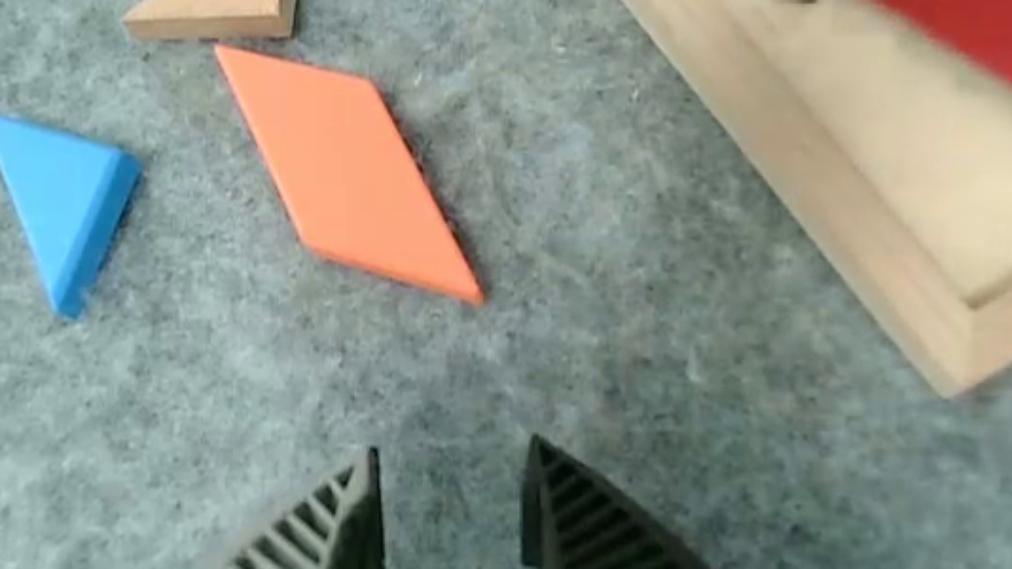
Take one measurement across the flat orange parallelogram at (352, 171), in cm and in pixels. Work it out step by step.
True size ≈ 2.6 cm
Edge pixels: (287, 206), (406, 143)
Size in pixels = √((406 - 287)² + (206 - 143)²) = 135 px
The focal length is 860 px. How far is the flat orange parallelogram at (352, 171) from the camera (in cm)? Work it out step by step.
Distance from the camera = focal length · true size / size in pixels = 860 · 2.6 / 135 = 16.6 cm
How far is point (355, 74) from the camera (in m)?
0.179
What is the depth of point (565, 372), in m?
0.161
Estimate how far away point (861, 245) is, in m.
0.149
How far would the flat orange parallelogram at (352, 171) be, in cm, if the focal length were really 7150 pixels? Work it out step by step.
Distance from the camera = focal length · true size / size in pixels = 7150 · 2.6 / 135 = 137.7 cm
